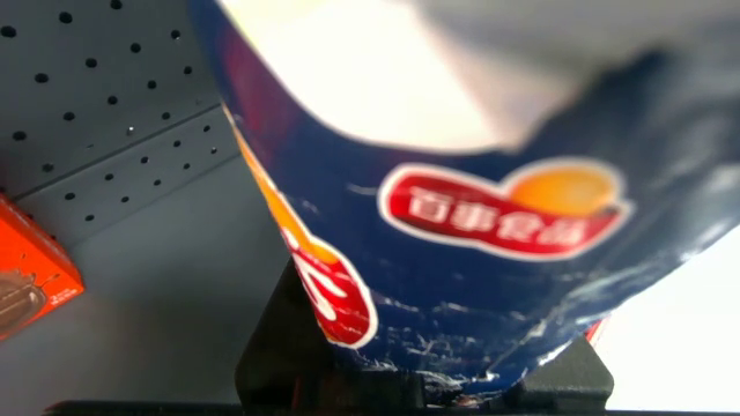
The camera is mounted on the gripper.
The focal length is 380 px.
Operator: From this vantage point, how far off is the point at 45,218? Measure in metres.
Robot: approx. 0.240 m
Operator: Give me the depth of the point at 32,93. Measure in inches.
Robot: approx. 7.8 in
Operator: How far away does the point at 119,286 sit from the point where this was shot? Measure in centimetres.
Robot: approx. 25.3 cm
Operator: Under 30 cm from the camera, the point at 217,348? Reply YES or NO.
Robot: YES
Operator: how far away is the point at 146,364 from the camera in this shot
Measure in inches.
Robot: approx. 8.9 in
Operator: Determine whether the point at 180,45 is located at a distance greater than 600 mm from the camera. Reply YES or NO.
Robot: NO
